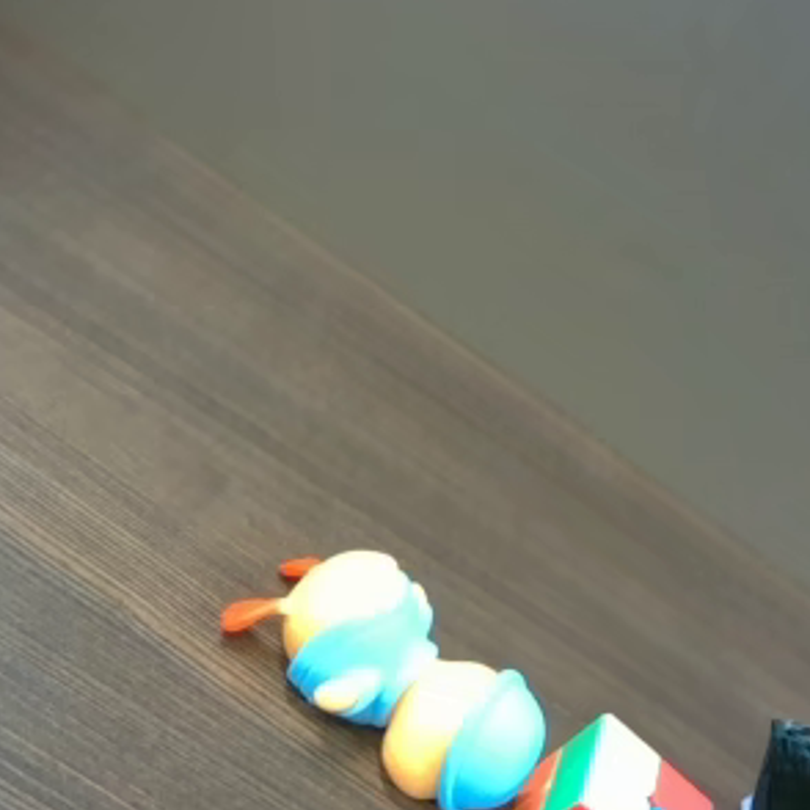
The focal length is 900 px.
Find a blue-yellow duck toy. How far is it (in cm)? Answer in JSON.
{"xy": [455, 712], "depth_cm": 30.2}
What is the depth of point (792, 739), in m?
0.089
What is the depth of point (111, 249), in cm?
47.8
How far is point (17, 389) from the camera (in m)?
0.362
